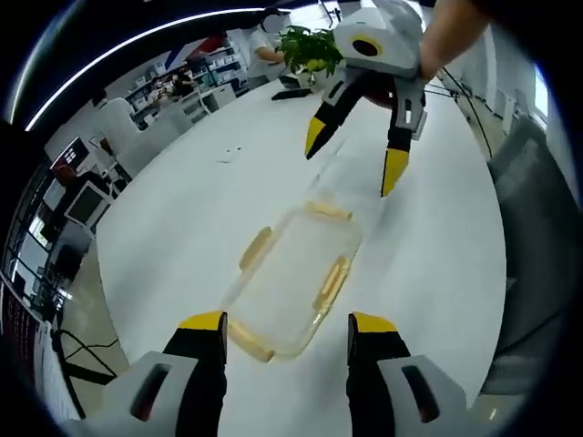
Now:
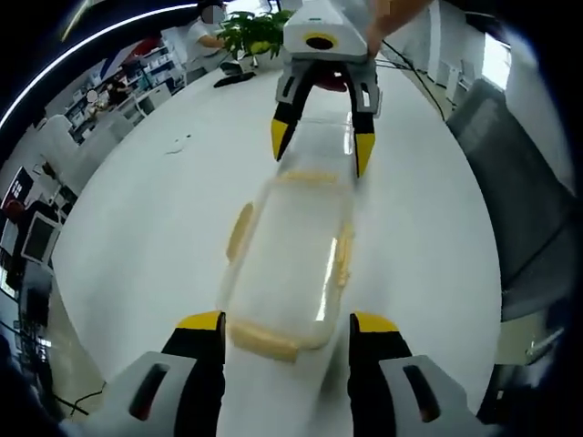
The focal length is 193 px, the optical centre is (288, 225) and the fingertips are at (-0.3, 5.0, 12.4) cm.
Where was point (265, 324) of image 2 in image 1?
[254, 329]
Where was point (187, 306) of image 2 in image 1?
[200, 300]
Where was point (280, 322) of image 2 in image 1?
[266, 330]
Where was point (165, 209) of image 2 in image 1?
[205, 214]
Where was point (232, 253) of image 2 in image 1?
[245, 265]
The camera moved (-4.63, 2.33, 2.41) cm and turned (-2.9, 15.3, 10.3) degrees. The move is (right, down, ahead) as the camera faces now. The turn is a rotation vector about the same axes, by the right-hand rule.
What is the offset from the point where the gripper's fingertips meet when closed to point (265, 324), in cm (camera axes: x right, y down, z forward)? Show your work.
In image 1: (254, 329)
Lens distortion: large, but it mostly cancels out here
Without the rotation = (254, 329) rotated by (2.9, -15.3, -10.3) degrees = (219, 333)
Parallax in x = 219 - 265 = -46 px
Pixels from centre = 219 - 288 = -69 px
Depth = (focal length · move right - pixels from centre · move ahead) / parallax = (193 · (-4.63) - (-69) · 2.41) / (-46) = (-893.59 - (-166.29)) / (-46) = -727.3 / (-46) = 15.8 cm
Right of the camera ≈ -2.1 cm
Down from the camera ≈ 8.9 cm
Offset = (right, down, depth) - fingertips = (-2.1, 8.9, 15.8) - (-0.3, 5.0, 12.4) = (-1.8, 3.9, 3.4) cm
If I closed now, would that point be between the fingertips? no
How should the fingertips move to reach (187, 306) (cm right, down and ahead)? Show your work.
In image 1: (200, 300)
Lens distortion: too large to triangulate
Estimated depth ≈ 17.2 cm
Right of the camera ≈ -10.7 cm
Down from the camera ≈ 8.5 cm
Offset = (right, down, depth) - fingertips = (-10.7, 8.5, 17.2) - (-0.3, 5.0, 12.4) = (-10.4, 3.5, 4.8) cm
If I closed now, would that point be between the fingertips? no
